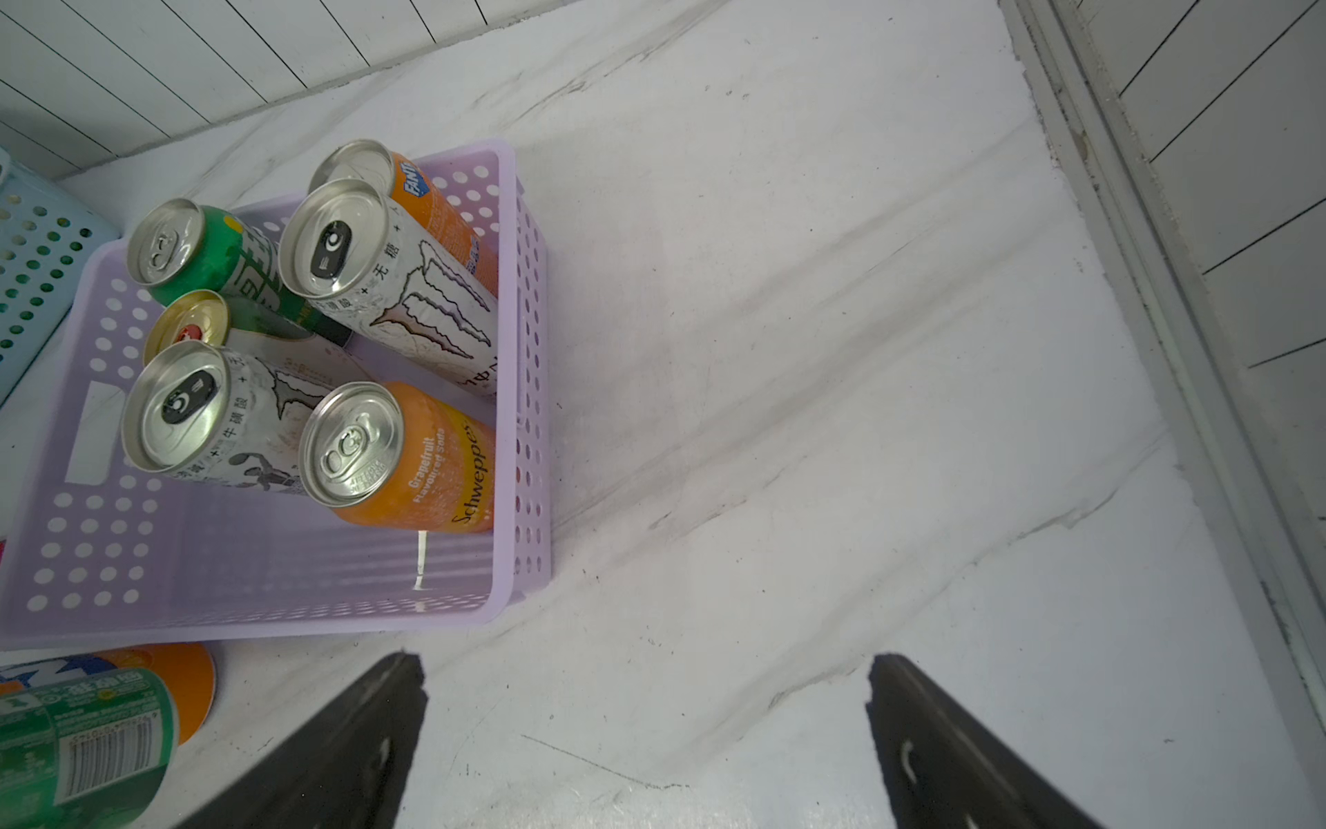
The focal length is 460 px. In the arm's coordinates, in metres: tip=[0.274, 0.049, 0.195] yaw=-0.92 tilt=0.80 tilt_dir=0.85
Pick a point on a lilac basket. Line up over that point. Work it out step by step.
Lilac basket: pixel (140, 557)
Going straight down, the gripper lands at: (713, 614)
Error right in the picture ≈ -0.409 m
Error up in the picture ≈ 0.030 m
Picture right, in the arm's axes = (cos(yaw), sin(yaw)) = (cos(-0.92), sin(-0.92)) = (0.606, -0.796)
Picture up, in the arm's axes = (-sin(yaw), cos(yaw)) = (0.796, 0.606)
Move = error right × picture right + error up × picture up = -0.409 × (0.606, -0.796) + 0.030 × (0.796, 0.606) = (-0.224, 0.344) m
New position = tip + move = (0.274, 0.049) + (-0.224, 0.344) = (0.050, 0.393) m
Length of the move = √((-0.224)² + 0.344²) = 0.411 m
Already lined up (within 0.02 m)? 0.411 ≥ 0.02, so no
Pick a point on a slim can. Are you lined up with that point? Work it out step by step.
Slim can: pixel (366, 263)
Going straight down, the gripper lands at: (713, 614)
Error right in the picture ≈ -0.126 m
Error up in the picture ≈ 0.133 m
Picture right, in the arm's axes = (cos(yaw), sin(yaw)) = (cos(-0.92), sin(-0.92)) = (0.606, -0.796)
Picture up, in the arm's axes = (-sin(yaw), cos(yaw)) = (0.796, 0.606)
Move = error right × picture right + error up × picture up = -0.126 × (0.606, -0.796) + 0.133 × (0.796, 0.606) = (0.030, 0.181) m
New position = tip + move = (0.274, 0.049) + (0.030, 0.181) = (0.304, 0.230) m
Length of the move = √(0.030² + 0.181²) = 0.183 m
Lined up (within 0.02 m)? 0.183 ≥ 0.02, so no
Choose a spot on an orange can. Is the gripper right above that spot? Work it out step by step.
Orange can: pixel (366, 162)
Going straight down, the gripper lands at: (713, 614)
Error right in the picture ≈ -0.169 m
Error up in the picture ≈ 0.217 m
Picture right, in the arm's axes = (cos(yaw), sin(yaw)) = (cos(-0.92), sin(-0.92)) = (0.606, -0.796)
Picture up, in the arm's axes = (-sin(yaw), cos(yaw)) = (0.796, 0.606)
Move = error right × picture right + error up × picture up = -0.169 × (0.606, -0.796) + 0.217 × (0.796, 0.606) = (0.070, 0.266) m
New position = tip + move = (0.274, 0.049) + (0.070, 0.266) = (0.344, 0.315) m
Length of the move = √(0.070² + 0.266²) = 0.275 m
Lined up (within 0.02 m)? 0.275 ≥ 0.02, so no
